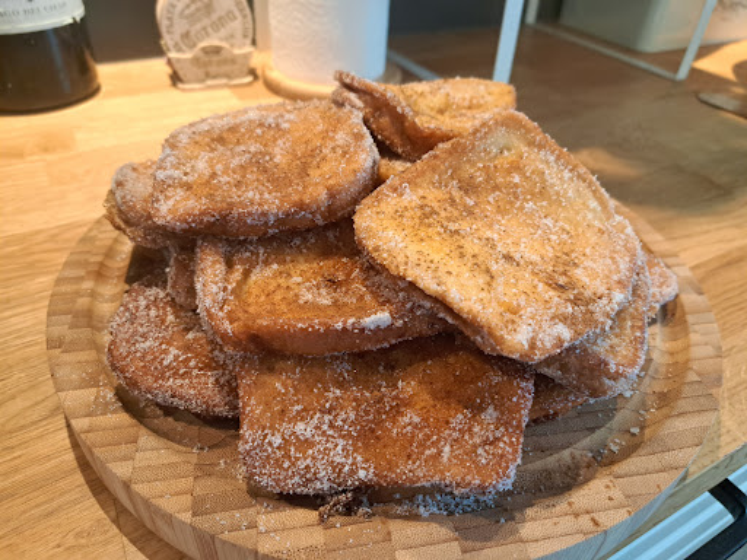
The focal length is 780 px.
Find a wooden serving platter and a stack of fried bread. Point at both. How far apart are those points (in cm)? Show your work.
Wooden serving platter: pixel (531, 519), depth ≈ 29.5 cm
Stack of fried bread: pixel (381, 283), depth ≈ 33.1 cm
Offset in the image plane ≈ 10.6 cm
Depth offset = 33.1 - 29.5 = 3.6 cm
Straight-line distance = sqrt(offset in the image plane^2 + depth offset^2) = sqrt(10.6^2 + 3.6^2) = 11.2 cm
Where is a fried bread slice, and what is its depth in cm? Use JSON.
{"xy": [382, 417], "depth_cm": 31.2}
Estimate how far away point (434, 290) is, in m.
0.306
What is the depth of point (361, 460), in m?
0.299
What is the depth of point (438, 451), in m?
0.302
